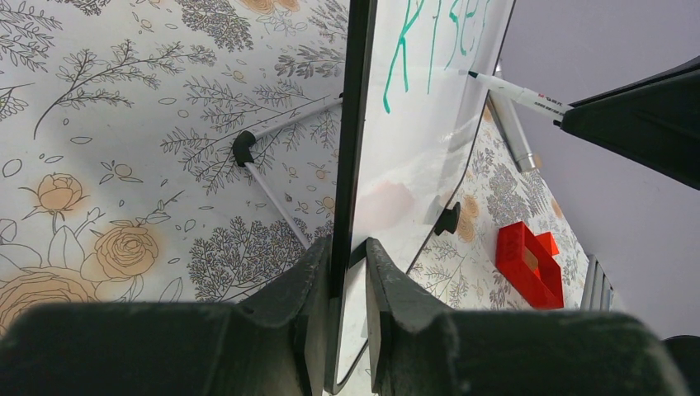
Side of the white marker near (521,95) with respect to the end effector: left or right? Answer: Right.
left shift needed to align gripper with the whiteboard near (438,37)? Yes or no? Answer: No.
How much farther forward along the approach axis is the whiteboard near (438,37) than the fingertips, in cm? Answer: Approximately 5.5 cm.
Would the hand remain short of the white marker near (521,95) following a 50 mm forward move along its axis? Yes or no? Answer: Yes.
